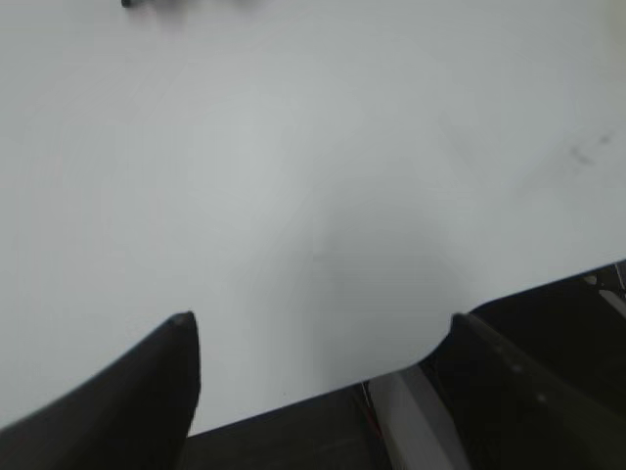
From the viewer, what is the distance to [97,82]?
0.300 m

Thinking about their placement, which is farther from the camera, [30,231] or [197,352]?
[30,231]

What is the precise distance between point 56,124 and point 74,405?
268 millimetres

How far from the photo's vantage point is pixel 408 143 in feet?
1.004

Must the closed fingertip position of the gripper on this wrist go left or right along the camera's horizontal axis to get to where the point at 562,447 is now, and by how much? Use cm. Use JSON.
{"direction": "right", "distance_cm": 3.2}

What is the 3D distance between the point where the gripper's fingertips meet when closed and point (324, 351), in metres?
0.198

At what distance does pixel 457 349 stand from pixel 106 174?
0.843 feet

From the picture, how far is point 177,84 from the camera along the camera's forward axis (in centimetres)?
30.1

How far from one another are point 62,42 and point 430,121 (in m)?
0.234

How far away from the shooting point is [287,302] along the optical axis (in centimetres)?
30.9

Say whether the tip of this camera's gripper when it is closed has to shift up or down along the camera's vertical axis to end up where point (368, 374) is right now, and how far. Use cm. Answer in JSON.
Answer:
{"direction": "down", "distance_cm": 6.5}

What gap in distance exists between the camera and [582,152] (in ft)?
1.015

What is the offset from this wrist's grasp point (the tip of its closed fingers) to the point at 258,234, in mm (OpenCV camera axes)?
(-37, -25, 187)

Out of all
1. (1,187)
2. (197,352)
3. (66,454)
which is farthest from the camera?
(1,187)

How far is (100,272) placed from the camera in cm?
30.5

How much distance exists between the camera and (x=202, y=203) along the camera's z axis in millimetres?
305

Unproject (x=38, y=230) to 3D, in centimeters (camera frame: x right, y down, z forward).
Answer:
(-17.2, 0.7, 30.3)

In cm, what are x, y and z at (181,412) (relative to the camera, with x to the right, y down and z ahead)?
(-2.9, 4.3, 10.7)

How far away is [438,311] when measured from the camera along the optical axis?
1.024 ft

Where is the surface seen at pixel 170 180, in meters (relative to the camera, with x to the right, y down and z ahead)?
(-0.090, -0.024, 0.304)

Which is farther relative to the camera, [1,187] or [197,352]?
[1,187]

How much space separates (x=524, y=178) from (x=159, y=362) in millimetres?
276

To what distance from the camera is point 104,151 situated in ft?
0.991

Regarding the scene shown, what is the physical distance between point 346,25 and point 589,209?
0.193 metres

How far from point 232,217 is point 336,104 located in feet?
0.321

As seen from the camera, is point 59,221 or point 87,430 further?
point 59,221

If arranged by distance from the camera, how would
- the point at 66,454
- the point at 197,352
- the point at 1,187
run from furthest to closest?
the point at 1,187 > the point at 197,352 > the point at 66,454
